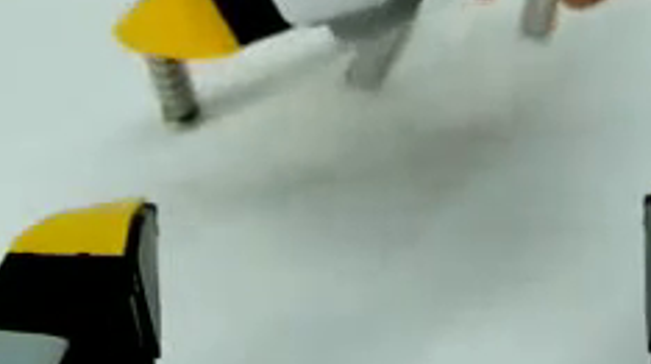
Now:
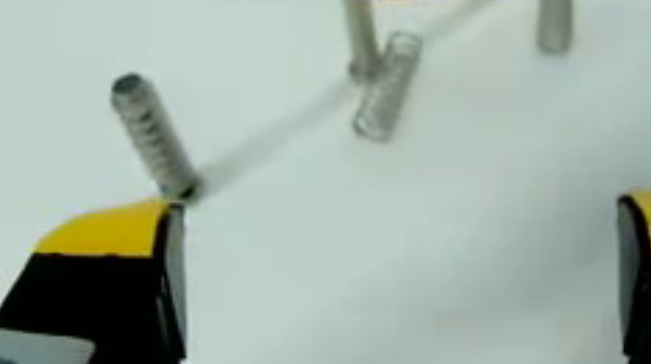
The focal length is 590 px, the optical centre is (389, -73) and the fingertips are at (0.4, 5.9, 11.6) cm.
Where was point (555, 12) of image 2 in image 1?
[540, 1]
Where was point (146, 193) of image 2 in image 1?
[148, 117]
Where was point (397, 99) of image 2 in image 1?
[388, 61]
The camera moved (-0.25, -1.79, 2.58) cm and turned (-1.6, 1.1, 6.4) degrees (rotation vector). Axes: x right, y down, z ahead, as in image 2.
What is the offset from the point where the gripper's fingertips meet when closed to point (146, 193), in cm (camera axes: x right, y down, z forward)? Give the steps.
Match in image 1: (148, 117)
Lens distortion: too large to triangulate
Depth by eye ~ 19.6 cm
Right of the camera ~ -9.3 cm
Down from the camera ~ 10.2 cm
From the fingertips = (right, down, depth) - fingertips = (-9.3, 10.2, 19.6) - (0.4, 5.9, 11.6) = (-9.7, 4.3, 8.0) cm
Would closing now pinch that exact spot? no
